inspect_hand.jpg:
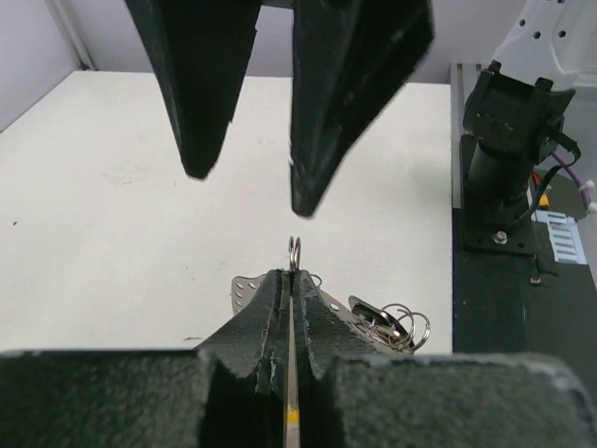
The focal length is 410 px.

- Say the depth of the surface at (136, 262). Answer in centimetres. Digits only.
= 44.8
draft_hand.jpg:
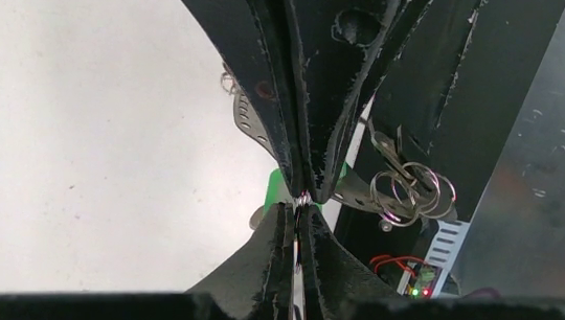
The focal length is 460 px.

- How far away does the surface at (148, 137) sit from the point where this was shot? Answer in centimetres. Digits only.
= 44.4
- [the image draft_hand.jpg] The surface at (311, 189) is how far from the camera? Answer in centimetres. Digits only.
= 13.0
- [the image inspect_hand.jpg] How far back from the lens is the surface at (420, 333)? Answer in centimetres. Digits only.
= 36.4
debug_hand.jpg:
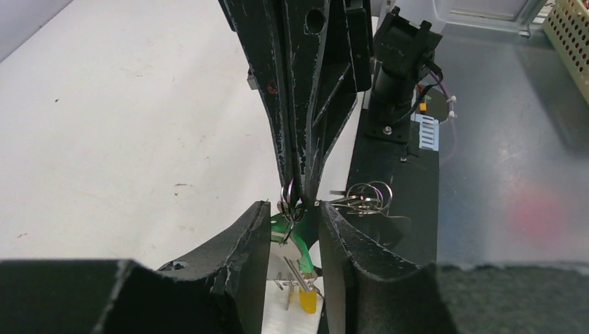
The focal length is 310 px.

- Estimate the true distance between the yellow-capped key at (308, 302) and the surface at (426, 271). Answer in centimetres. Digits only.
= 35.6
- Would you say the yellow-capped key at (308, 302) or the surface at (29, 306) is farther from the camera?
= yellow-capped key at (308, 302)
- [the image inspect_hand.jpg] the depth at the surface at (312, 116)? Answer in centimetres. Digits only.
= 12.3
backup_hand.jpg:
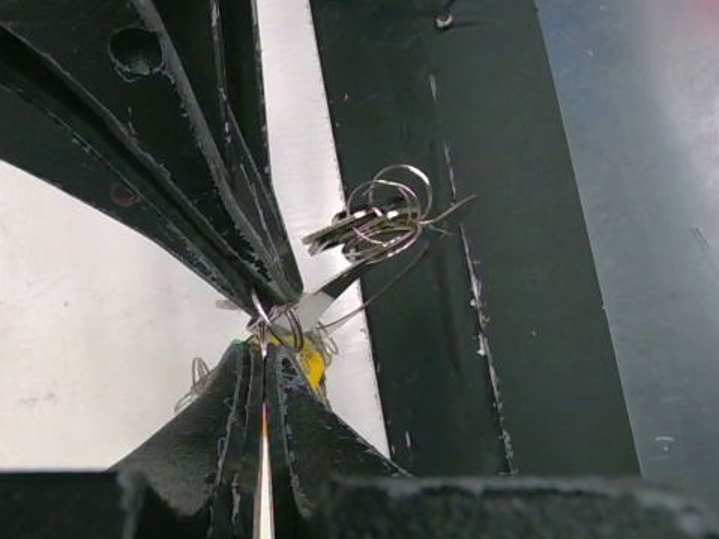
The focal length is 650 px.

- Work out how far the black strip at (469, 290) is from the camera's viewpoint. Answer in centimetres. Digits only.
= 37.2
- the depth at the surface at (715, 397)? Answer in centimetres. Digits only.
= 36.8
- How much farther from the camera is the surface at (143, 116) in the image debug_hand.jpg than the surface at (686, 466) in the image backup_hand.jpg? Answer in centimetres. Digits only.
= 14.9
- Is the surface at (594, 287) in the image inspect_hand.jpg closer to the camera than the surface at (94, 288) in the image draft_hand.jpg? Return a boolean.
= True
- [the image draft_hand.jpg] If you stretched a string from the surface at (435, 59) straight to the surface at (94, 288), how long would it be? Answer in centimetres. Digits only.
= 44.2
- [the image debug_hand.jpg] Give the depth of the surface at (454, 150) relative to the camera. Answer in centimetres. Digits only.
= 47.6
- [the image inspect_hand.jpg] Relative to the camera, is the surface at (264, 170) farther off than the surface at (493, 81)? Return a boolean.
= True
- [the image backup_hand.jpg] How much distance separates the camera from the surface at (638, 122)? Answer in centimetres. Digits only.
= 38.7
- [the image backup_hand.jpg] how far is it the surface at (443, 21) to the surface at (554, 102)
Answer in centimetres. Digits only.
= 7.9
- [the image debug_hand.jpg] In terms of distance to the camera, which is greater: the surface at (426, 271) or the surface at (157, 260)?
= surface at (157, 260)
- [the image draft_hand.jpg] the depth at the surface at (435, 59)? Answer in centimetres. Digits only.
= 38.6
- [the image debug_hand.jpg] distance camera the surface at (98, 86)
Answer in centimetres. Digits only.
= 54.9
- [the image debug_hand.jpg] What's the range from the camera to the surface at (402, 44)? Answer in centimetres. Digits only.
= 40.8
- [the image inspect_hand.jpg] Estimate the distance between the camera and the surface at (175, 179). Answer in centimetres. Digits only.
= 53.9
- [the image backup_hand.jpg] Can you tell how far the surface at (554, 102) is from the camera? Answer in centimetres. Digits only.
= 38.6
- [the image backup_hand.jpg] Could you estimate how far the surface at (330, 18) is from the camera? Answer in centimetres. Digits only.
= 39.3
